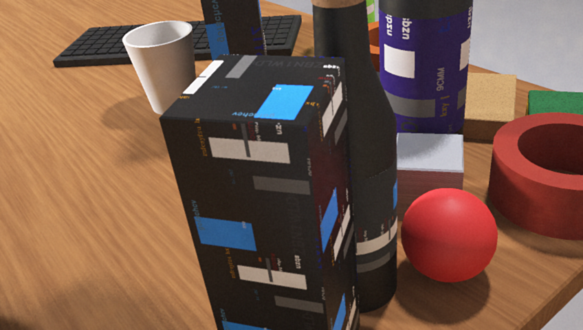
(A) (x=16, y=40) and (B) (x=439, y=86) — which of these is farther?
(A) (x=16, y=40)

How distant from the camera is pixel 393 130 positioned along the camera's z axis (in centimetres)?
32.7

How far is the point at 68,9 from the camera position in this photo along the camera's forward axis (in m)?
1.077

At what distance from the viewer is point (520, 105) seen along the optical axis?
0.601 metres

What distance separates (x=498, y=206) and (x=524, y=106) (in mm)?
184

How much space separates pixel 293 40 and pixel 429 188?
1.376 ft

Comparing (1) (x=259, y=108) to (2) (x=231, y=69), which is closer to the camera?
(1) (x=259, y=108)

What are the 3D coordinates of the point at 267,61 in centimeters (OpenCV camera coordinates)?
(-1.2, -5.2, 27.8)

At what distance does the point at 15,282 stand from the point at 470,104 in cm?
45.0

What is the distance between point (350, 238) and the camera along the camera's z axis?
325mm

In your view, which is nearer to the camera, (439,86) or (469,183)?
(439,86)

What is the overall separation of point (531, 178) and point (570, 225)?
0.046 meters

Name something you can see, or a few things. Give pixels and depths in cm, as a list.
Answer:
- box [269,190]: 24.7 cm
- ball [449,235]: 36.8 cm
- cube [427,166]: 43.6 cm

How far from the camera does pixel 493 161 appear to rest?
18.13 inches

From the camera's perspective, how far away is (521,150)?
482 millimetres

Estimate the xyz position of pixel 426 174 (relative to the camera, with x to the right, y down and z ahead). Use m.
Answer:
(0.105, 0.007, 0.435)

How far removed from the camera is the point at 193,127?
0.240m

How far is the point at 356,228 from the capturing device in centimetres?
34.8
